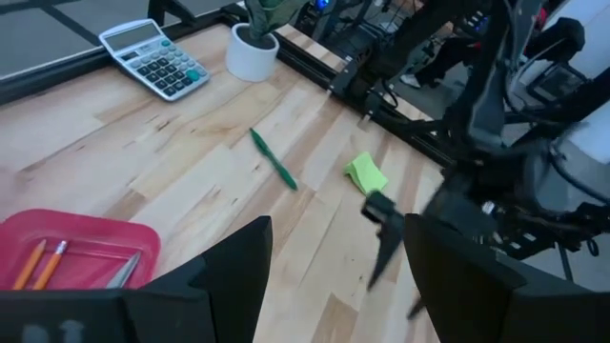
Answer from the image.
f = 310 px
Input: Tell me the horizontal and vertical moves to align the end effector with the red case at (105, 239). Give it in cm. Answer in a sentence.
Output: The lateral and vertical move bringing the gripper in line with the red case at (105, 239) is 23.7 cm to the left and 12.9 cm down.
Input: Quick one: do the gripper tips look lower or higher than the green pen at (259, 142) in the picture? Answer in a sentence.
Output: In the picture, the gripper tips appear lower than the green pen at (259, 142).
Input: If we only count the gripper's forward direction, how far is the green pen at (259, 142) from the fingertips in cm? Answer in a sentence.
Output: Counting only the direction the gripper points, the green pen at (259, 142) is ahead of the jaw tips by 42.8 cm.
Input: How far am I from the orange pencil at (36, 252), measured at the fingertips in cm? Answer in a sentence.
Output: Distance from the claw tips to the orange pencil at (36, 252) is estimated at 35.5 cm.
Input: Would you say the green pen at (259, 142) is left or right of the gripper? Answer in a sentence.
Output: With respect to the fingers, the green pen at (259, 142) is located on the left.
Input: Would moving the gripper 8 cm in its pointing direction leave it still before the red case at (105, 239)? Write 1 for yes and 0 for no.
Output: 1
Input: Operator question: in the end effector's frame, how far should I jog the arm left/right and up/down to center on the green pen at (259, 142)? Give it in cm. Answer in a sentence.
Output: The alignment correction needed for the green pen at (259, 142) in the gripper frame is 9.6 cm to the left and 7.5 cm down.
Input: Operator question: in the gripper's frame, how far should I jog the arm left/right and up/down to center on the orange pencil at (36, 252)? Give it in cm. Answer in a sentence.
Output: To center the orange pencil at (36, 252) on the tool axis, the gripper moves 28.7 cm to the left and 12.6 cm down.
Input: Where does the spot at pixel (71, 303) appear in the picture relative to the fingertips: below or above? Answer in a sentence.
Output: In the picture, the spot at pixel (71, 303) is below the fingertips.
